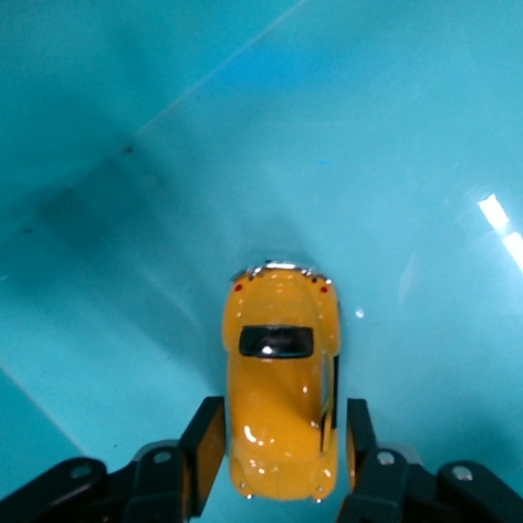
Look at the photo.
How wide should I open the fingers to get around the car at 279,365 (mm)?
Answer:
approximately 41 millimeters
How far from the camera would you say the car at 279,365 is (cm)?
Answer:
approximately 14.8 centimeters
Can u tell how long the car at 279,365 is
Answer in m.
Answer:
approximately 0.090 meters
